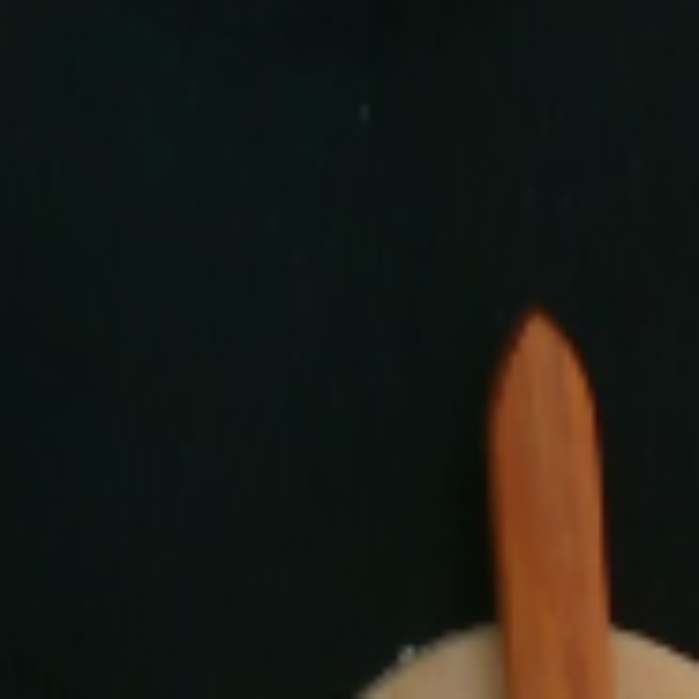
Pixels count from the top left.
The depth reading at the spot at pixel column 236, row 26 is 31.4 cm.
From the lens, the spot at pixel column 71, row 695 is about 31.2 cm away.
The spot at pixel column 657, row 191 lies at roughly 32.0 cm from the camera.
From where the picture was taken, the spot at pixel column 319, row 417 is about 31.5 cm away.
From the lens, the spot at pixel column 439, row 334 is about 31.7 cm away.
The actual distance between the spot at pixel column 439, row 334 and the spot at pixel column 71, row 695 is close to 7.5 cm.
